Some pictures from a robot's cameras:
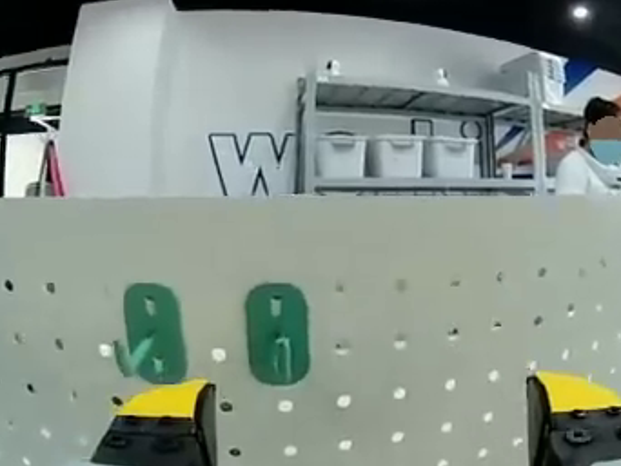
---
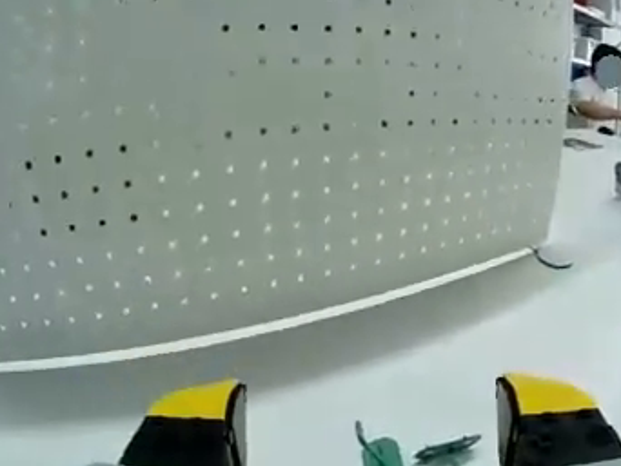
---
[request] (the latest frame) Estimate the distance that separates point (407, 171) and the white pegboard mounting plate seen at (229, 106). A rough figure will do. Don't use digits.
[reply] Seventeen centimetres
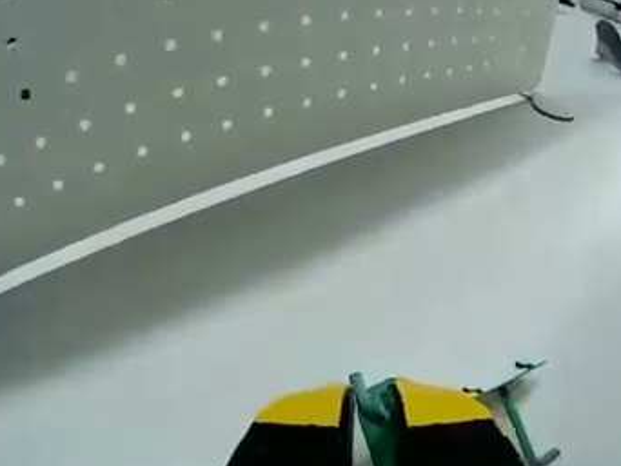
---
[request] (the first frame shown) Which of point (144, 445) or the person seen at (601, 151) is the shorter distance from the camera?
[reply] Point (144, 445)
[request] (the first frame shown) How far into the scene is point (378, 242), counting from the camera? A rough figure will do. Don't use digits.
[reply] Fifteen centimetres
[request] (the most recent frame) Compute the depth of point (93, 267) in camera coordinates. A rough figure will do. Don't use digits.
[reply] Twenty centimetres
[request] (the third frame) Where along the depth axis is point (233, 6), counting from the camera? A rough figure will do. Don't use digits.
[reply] Seventeen centimetres
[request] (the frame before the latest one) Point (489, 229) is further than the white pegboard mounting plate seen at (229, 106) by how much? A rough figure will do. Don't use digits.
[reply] Fourteen centimetres
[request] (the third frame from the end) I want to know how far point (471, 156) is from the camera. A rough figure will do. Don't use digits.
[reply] Two hundred eleven centimetres
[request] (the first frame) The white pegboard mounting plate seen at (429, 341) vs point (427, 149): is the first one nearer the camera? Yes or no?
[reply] Yes
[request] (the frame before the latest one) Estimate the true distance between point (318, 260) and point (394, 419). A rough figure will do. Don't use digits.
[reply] Fifteen centimetres
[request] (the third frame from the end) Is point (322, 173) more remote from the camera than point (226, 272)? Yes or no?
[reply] Yes
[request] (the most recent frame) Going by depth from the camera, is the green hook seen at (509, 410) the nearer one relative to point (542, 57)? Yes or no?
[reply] Yes
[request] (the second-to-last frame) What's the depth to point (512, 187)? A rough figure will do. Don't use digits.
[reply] Thirty-nine centimetres
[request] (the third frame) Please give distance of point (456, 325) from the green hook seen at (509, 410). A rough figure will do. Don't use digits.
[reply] Five centimetres
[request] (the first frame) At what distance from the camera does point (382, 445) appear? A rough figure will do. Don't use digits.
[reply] Sixteen centimetres
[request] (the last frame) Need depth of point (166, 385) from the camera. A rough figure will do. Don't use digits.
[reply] Fifteen centimetres
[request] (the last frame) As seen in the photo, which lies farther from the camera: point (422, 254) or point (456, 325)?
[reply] Point (422, 254)
